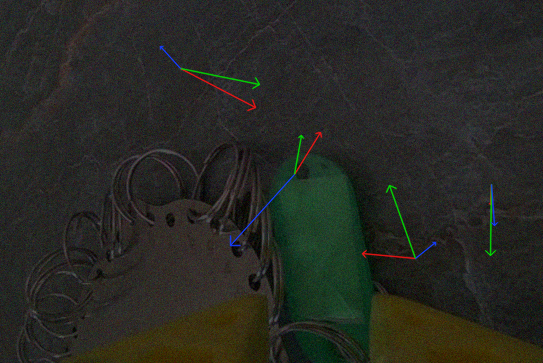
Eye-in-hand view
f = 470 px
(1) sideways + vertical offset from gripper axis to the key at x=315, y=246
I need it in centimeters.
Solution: Left: 0.1 cm; up: 0.6 cm.
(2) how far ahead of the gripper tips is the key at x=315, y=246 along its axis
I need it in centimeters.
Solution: ~1.5 cm.
